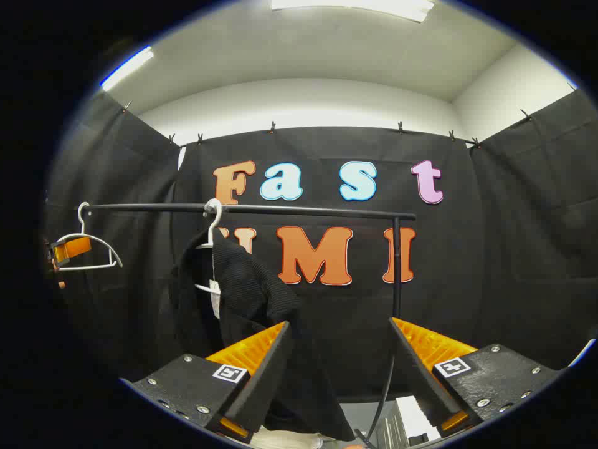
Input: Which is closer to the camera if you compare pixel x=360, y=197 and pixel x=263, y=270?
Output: pixel x=263, y=270
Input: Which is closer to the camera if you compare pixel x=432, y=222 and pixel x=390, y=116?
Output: pixel x=432, y=222
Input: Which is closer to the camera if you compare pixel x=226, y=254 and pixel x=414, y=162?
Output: pixel x=226, y=254
